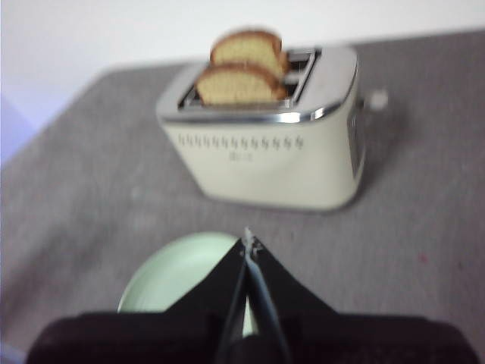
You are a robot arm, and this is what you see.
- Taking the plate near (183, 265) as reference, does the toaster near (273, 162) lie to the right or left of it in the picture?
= right
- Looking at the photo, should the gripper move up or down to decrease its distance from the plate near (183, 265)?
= down
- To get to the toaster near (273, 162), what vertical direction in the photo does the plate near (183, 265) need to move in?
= up
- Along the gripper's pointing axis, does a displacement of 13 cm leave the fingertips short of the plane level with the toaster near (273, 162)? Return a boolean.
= true
